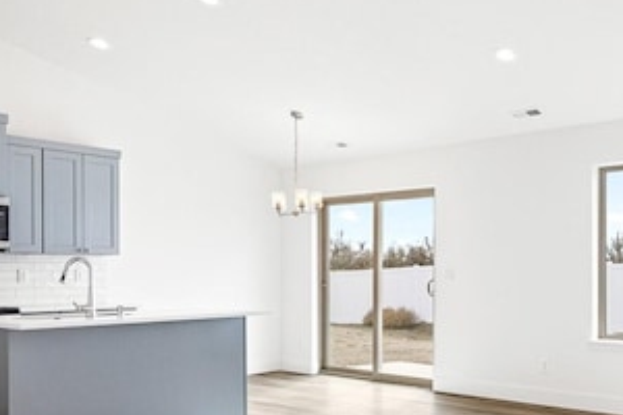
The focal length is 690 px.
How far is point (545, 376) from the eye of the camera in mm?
5868

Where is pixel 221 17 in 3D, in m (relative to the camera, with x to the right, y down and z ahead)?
(-0.61, -1.34, 5.31)

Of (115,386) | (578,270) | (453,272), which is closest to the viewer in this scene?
(115,386)

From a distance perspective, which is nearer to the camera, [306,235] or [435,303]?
[435,303]

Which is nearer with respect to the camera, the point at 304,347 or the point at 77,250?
the point at 77,250

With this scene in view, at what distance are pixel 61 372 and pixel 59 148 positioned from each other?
2634 mm

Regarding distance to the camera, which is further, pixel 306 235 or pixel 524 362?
pixel 306 235

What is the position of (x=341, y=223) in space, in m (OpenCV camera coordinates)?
(0.39, 0.20, 8.27)

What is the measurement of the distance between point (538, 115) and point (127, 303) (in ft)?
14.4

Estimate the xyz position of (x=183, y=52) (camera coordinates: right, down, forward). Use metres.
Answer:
(-1.00, -1.24, 6.09)

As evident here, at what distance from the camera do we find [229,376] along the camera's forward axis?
5350mm

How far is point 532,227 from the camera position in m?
6.09

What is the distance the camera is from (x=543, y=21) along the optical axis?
4.36 m

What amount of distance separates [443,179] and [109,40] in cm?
322

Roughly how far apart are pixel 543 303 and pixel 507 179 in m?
1.23

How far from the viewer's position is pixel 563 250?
5.83 meters

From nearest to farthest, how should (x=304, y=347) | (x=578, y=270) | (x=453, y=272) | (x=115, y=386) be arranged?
(x=115, y=386), (x=578, y=270), (x=453, y=272), (x=304, y=347)

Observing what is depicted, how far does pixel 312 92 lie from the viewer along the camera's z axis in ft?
20.6

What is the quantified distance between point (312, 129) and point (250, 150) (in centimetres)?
135

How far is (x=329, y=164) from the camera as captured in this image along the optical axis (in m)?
8.30

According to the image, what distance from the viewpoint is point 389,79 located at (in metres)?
5.70

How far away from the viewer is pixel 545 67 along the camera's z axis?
4.93 meters

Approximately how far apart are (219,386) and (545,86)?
11.1 ft
